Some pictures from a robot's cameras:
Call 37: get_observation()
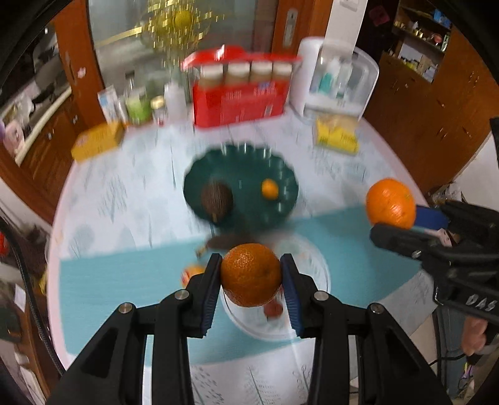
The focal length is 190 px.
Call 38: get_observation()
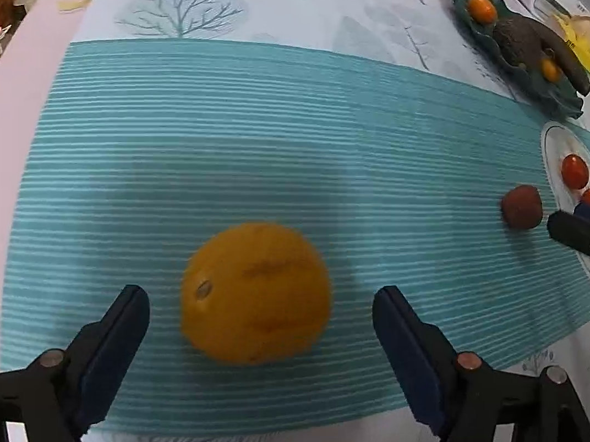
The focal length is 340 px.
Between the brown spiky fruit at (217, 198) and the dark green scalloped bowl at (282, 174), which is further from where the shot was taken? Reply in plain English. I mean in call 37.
When the dark green scalloped bowl at (282, 174) and the brown spiky fruit at (217, 198) are compared by camera distance, the farther is the dark green scalloped bowl.
